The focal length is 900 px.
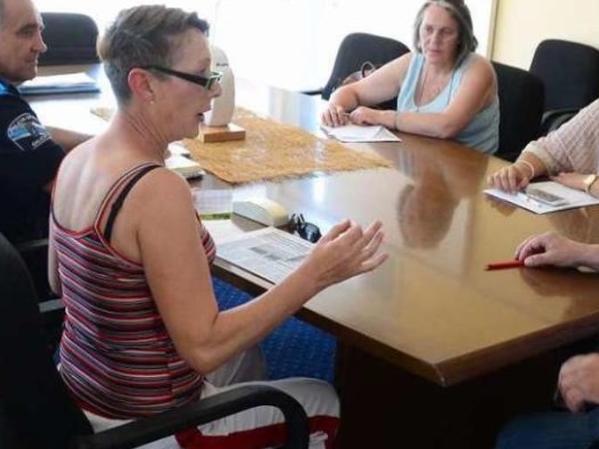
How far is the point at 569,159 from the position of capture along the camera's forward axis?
7.92ft

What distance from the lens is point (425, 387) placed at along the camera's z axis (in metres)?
1.90

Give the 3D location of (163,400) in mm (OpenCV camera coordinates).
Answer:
(-214, 278, 1435)

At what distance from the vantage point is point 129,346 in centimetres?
140

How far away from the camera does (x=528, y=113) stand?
3.26 metres

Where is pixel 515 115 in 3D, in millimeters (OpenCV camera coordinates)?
(798, -403, 3263)

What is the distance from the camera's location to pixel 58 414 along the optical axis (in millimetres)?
1213

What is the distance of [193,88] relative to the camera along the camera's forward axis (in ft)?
4.79

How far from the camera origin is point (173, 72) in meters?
1.44

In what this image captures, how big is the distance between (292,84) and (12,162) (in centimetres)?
365

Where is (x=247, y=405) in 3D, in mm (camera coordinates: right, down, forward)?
(-76, 268, 1334)

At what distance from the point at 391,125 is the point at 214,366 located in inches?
66.5

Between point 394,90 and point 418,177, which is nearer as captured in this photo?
point 418,177

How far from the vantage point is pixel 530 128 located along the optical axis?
10.7ft

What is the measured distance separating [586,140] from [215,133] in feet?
3.37

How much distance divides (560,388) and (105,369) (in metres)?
0.72

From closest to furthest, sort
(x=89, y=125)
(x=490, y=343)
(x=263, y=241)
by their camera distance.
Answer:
(x=490, y=343)
(x=263, y=241)
(x=89, y=125)

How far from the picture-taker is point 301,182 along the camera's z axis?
2.21 metres

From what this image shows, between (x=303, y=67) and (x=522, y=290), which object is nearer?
(x=522, y=290)

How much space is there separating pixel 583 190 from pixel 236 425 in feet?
3.97

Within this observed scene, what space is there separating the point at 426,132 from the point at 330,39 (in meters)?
2.82

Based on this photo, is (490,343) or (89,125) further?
(89,125)

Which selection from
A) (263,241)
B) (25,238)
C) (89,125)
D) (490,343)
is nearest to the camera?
(490,343)
